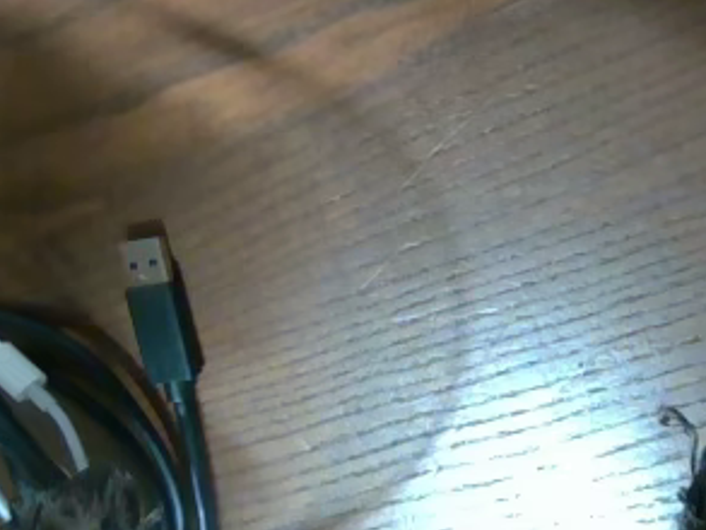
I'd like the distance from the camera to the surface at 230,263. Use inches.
8.2
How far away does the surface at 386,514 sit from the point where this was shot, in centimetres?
21.2
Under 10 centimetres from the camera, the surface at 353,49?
No
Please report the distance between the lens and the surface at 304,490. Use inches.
8.6
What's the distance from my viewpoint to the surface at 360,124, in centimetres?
18.8
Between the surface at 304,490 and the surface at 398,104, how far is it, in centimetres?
10.9
